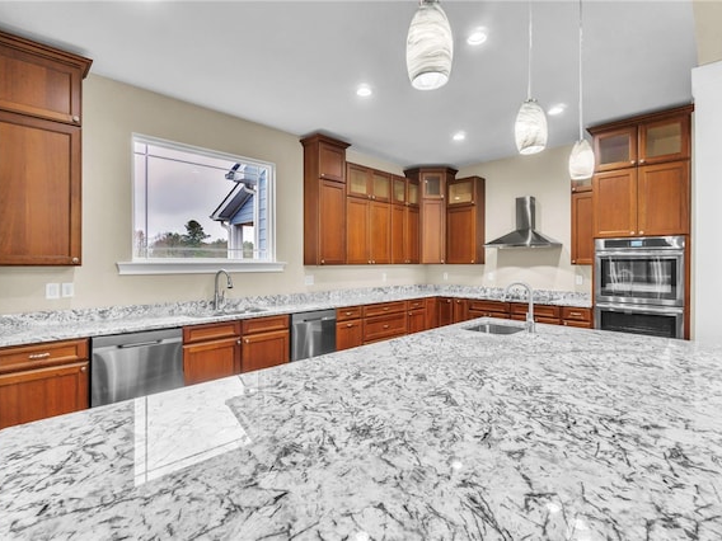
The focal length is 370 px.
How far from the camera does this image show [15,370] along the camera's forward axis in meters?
2.16

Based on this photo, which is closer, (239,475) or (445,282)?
(239,475)

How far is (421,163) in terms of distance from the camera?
5.55 m

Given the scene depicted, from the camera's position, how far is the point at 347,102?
3.39 m

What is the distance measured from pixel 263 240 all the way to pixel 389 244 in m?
1.88

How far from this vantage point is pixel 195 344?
291cm

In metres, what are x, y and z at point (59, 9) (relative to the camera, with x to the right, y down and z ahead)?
(-1.76, -1.52, 2.15)

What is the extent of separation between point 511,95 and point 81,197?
3.58m

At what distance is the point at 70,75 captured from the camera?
2.57 meters

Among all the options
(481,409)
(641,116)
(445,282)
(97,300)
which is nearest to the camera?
(481,409)

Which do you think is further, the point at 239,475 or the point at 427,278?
the point at 427,278

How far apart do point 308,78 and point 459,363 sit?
2.54 meters

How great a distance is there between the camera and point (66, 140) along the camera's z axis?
2556mm

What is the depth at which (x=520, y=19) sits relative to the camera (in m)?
2.25

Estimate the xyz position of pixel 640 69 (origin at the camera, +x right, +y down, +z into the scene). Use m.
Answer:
(2.13, -1.53, 2.85)

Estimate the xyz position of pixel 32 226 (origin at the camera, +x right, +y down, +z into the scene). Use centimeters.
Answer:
(-215, -29, 241)

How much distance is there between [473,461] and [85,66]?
135 inches

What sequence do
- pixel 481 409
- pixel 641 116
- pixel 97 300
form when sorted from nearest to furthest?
pixel 481 409 → pixel 97 300 → pixel 641 116

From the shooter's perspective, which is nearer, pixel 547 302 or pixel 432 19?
pixel 432 19

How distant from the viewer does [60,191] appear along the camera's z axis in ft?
8.29

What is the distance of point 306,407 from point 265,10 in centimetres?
227

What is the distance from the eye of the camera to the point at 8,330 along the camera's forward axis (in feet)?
7.99

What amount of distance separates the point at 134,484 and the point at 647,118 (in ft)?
15.7
